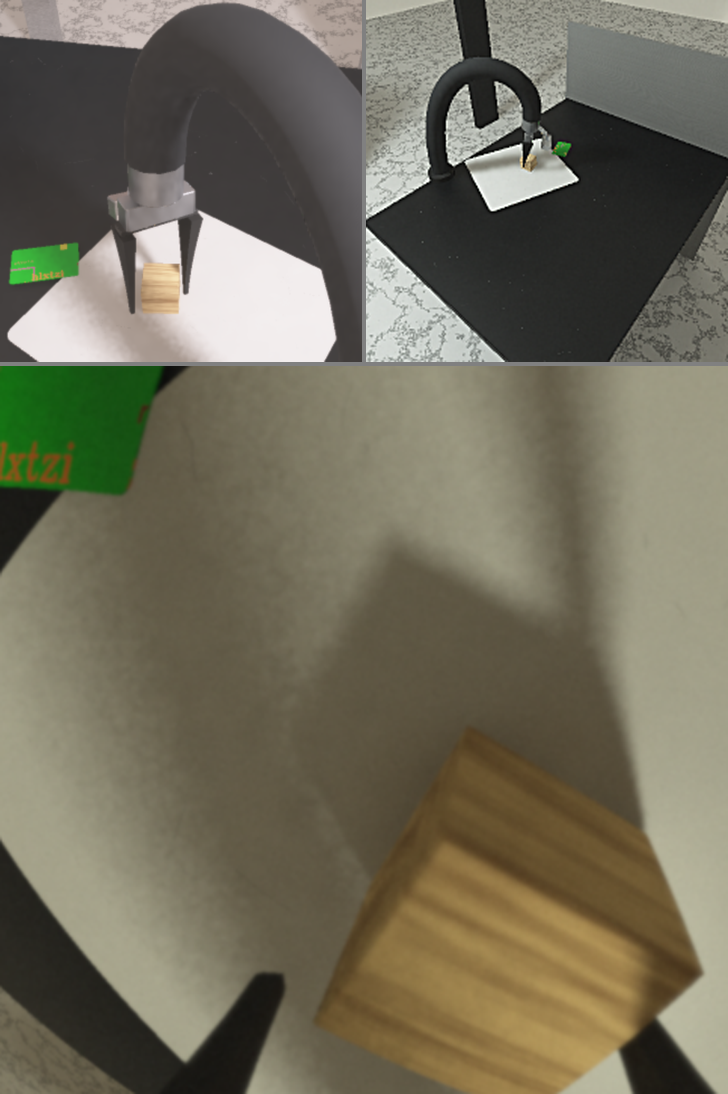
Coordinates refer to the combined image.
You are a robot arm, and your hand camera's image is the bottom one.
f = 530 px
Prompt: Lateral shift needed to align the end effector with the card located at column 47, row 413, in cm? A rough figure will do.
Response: 9 cm to the left, roughly.

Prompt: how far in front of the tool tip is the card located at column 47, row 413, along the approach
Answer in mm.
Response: Something like 7 mm.

